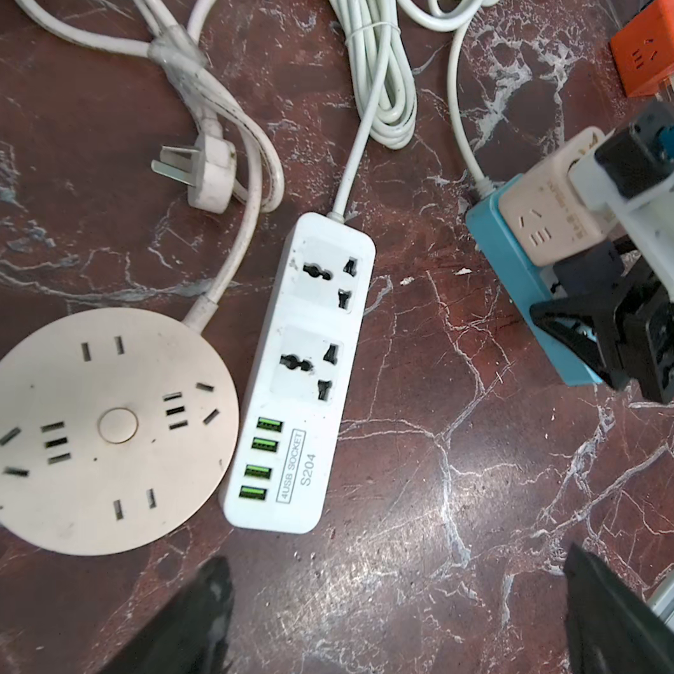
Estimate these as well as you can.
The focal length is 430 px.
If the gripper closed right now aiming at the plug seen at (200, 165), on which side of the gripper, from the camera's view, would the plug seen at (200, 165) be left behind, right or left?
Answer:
Left
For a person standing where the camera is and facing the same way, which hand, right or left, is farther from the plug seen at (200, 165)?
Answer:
Right
